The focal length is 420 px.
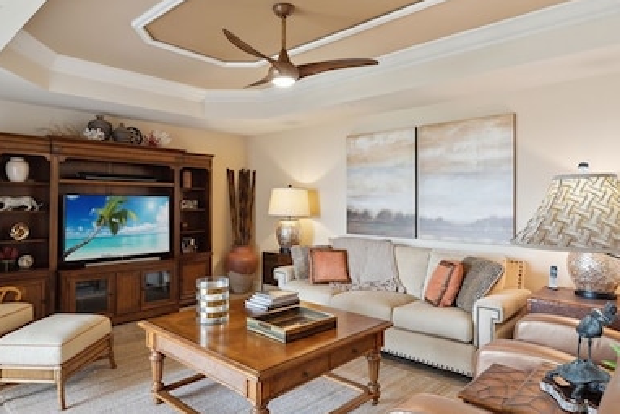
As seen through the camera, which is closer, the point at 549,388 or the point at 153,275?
the point at 549,388

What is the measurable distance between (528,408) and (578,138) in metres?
2.68

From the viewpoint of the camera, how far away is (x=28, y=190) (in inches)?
161

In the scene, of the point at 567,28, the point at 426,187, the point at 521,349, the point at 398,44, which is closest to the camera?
the point at 521,349

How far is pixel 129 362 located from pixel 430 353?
2.36 m

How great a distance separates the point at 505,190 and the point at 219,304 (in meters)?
2.67

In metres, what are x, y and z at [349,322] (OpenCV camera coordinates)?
(0.24, 0.73, 2.67)

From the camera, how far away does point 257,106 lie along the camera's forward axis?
4759 millimetres

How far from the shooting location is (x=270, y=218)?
5819 millimetres

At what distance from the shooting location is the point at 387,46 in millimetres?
3493

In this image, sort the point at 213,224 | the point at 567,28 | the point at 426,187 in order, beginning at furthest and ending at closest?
the point at 213,224, the point at 426,187, the point at 567,28

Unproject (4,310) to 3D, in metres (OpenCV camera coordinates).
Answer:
(-2.26, 0.76, 2.93)

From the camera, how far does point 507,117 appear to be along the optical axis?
3.77m

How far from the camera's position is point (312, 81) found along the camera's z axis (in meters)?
4.34

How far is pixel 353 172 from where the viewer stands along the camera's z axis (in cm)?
480

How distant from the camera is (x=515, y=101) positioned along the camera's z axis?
3775 millimetres

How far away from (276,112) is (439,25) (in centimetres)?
206

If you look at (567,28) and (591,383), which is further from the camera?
(567,28)

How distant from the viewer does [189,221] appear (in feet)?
17.9

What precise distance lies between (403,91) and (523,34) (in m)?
0.99

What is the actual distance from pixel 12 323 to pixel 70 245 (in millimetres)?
1322

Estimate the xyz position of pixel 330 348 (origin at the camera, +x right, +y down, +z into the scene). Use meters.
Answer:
(0.10, 0.77, 2.28)
